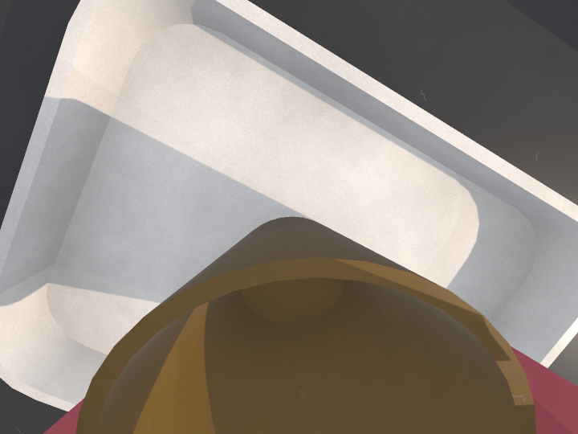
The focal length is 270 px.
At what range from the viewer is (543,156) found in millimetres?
118

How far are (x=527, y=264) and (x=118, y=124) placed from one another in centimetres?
19.3

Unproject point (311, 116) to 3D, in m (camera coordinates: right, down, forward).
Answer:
(0.009, -0.041, 0.109)

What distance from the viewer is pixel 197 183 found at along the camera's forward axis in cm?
11.3

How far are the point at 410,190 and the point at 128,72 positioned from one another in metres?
0.125

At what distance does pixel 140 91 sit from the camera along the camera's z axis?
0.105 meters

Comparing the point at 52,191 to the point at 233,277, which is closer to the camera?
the point at 233,277

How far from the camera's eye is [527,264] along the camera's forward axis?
0.126 meters

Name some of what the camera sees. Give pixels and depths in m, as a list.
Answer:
- tray [235,155]: 0.111 m
- cup [309,350]: 0.110 m

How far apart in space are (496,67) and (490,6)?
2.3 centimetres

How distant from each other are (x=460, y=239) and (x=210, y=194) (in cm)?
11.5

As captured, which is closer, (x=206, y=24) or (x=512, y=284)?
(x=206, y=24)

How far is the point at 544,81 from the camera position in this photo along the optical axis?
0.366 feet

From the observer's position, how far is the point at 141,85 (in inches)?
4.10

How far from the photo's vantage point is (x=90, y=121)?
9.7cm

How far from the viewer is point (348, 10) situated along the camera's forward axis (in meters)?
0.103

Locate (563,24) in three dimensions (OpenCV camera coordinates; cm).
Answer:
(11.1, -7.8, 10.7)
